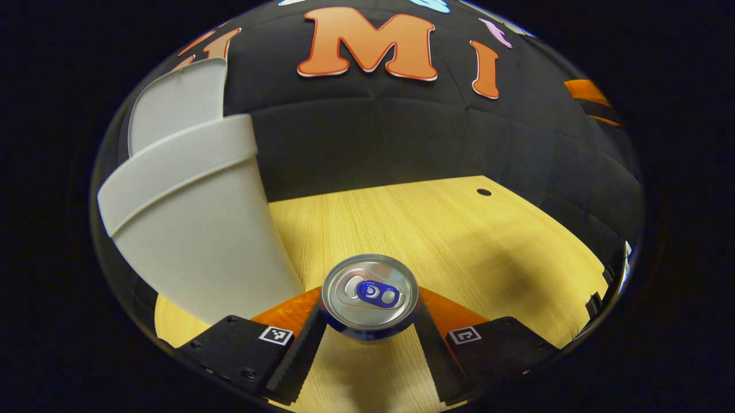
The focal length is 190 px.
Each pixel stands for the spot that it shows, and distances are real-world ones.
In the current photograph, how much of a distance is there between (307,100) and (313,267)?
1.368ft

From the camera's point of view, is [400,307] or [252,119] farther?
[252,119]

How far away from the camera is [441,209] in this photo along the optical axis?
469 millimetres

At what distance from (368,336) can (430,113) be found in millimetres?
562

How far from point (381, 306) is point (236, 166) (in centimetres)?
16.9

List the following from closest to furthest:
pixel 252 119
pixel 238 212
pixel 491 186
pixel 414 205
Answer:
pixel 238 212
pixel 252 119
pixel 414 205
pixel 491 186

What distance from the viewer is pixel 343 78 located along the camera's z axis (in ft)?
1.062

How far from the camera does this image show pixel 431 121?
0.454 meters

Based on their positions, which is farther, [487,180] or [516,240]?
[487,180]

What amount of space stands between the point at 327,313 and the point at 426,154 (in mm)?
562

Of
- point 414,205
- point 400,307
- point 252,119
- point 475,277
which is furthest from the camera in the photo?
point 414,205

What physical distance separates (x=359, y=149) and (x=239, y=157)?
0.388 meters

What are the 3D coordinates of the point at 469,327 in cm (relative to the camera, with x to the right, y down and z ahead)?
(5.0, 6.5, 6.3)

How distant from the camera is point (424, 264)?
0.315 m

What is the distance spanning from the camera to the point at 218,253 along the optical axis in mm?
137

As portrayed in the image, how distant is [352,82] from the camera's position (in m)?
0.336

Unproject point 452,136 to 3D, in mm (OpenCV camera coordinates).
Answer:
(271, -274, 505)

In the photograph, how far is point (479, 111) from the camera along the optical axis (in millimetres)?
448

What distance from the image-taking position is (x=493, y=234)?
36.7 centimetres

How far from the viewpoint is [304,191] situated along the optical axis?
525 millimetres

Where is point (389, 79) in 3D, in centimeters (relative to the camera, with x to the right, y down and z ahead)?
(5.2, -37.4, 34.5)

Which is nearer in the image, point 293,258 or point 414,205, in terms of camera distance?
point 293,258

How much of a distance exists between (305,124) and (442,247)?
44.6 cm
